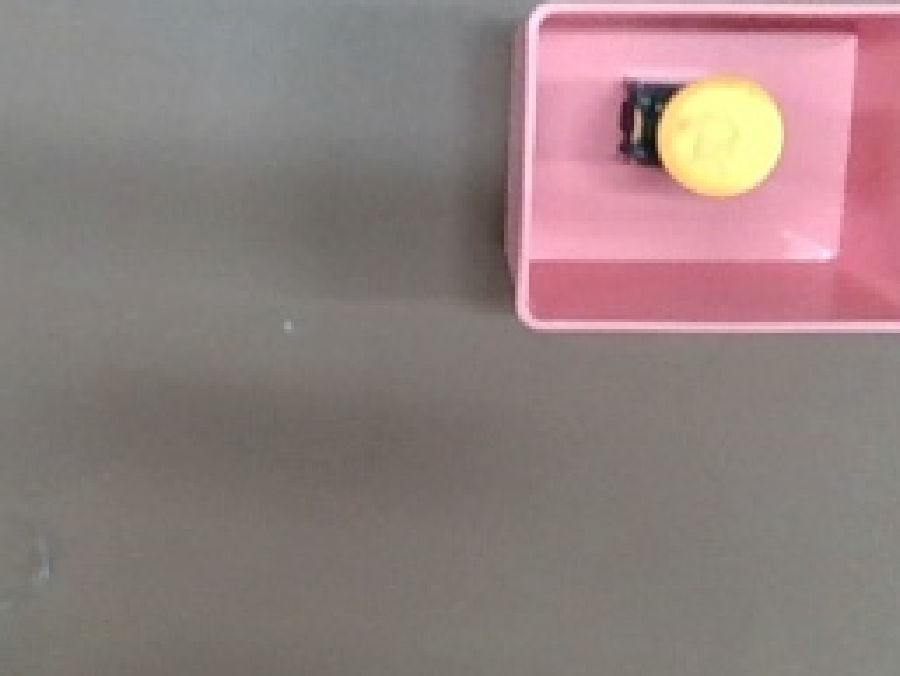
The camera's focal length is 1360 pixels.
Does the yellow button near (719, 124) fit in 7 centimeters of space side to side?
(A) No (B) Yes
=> B
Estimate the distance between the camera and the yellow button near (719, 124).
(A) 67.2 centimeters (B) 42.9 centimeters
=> B
